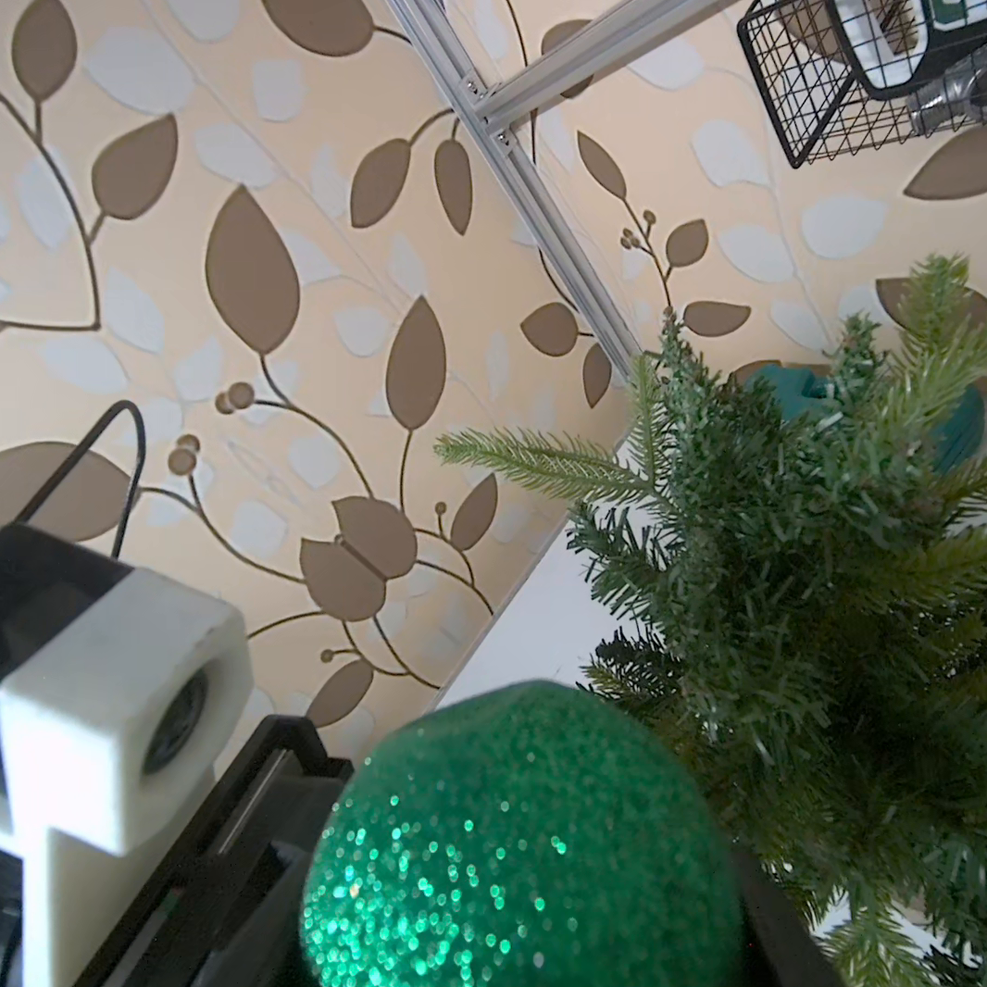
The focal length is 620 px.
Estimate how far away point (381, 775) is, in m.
0.078
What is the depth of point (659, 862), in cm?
7.0
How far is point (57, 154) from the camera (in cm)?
55.9
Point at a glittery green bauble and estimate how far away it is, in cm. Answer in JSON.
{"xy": [524, 925], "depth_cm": 6.5}
